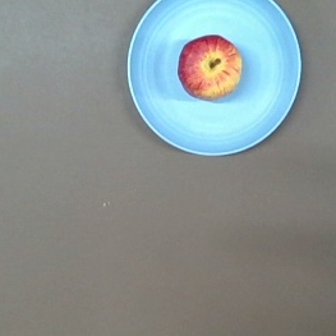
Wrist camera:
**Question:** Please compute the straight-line distance between point (174, 170) and the apple located at (212, 67). I need it in cm. Roughly is fine.
**Answer:** 15

**Question:** Please identify which of the apple located at (212, 67) and point (174, 170) is nearest the camera.
**Answer:** apple located at (212, 67)

**Question:** depth from camera for point (49, 231)
I need it in cm. Roughly is fine.
**Answer:** 64

**Question:** distance camera point (85, 68)
I need it in cm. Roughly is fine.
**Answer:** 61

**Question:** Estimate how far from the lens point (190, 271) is. I need it in cm. Roughly is fine.
**Answer:** 64

